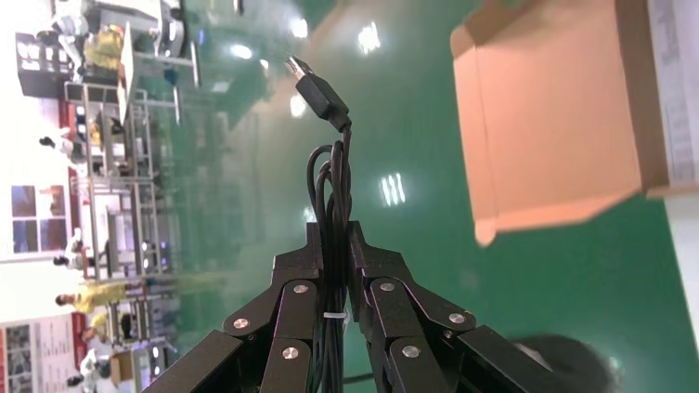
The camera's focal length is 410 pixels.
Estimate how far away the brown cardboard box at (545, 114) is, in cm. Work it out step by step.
Real size ≈ 22.7 cm
Edges: (461, 125), (659, 100)
Apparent size = √((659 - 461)² + (125 - 100)²) = 200 px
Distance from the camera = focal length × real size / apparent size = 410 × 22.7 / 200 = 46.5 cm
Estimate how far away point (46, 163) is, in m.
5.991
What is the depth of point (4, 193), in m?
5.765
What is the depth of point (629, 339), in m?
0.438
